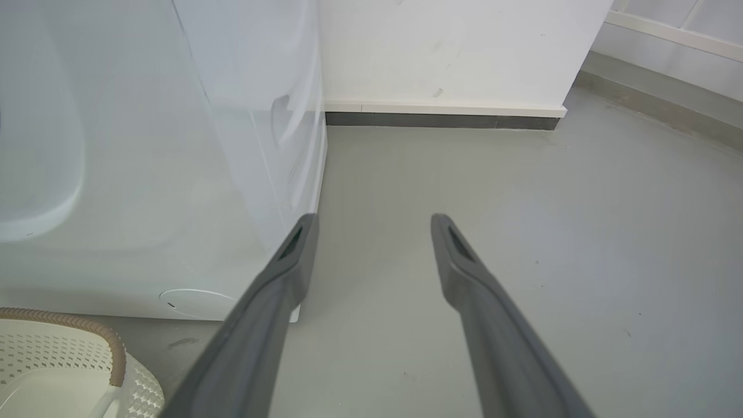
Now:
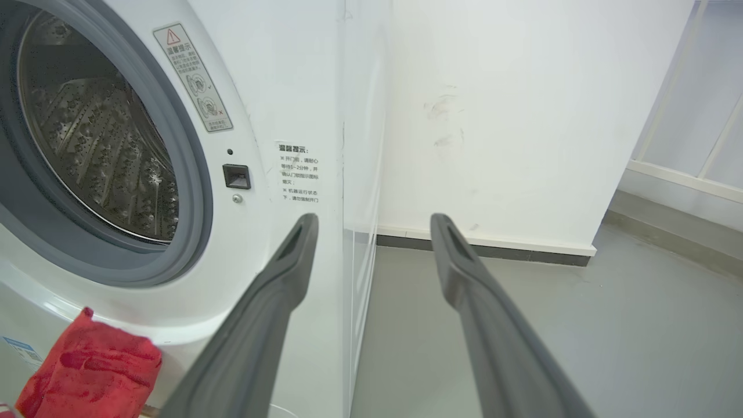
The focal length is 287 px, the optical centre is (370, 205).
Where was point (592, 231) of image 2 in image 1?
[563, 92]
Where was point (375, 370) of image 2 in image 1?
[332, 248]
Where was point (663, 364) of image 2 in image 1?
[622, 216]
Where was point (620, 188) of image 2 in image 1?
[593, 48]
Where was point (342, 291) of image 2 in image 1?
[214, 119]
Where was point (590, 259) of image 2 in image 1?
[559, 120]
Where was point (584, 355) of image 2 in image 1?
[546, 213]
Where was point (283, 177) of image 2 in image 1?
out of view
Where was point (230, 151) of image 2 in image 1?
out of view
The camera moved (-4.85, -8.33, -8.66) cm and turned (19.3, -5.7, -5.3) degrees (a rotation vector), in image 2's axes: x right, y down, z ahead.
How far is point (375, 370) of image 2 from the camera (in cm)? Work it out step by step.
Same point in image 1: (332, 248)
Lens distortion: small
With the camera's turn undone = (332, 248) rotated by (-19.3, 5.7, 5.3) degrees = (349, 352)
Parallax in x = 349 - 375 = -26 px
Pixels from centre = 349 - 370 = -21 px
Depth = (focal length · move right - pixels from centre · move ahead) / parallax = (287 · (-4.85) - (-21) · (-8.66)) / (-26) = (-1391.95 - 181.86) / (-26) = -1573.81 / (-26) = 60.5 cm
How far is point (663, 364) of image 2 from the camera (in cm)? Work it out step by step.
Same point in image 1: (622, 216)
Lens distortion: too large to triangulate
Depth ≈ 61.0 cm
